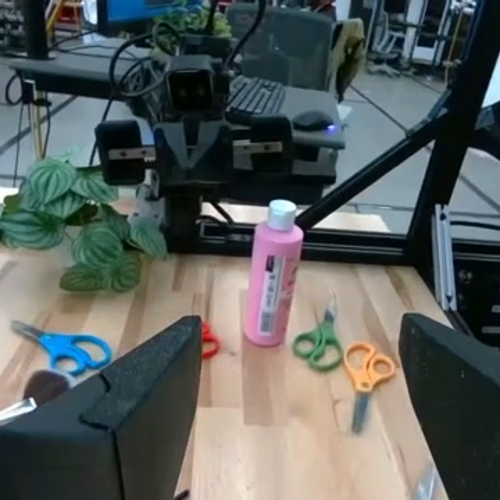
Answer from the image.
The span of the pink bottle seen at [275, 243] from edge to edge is 4.6cm.
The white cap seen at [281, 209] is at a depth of 44.4cm.
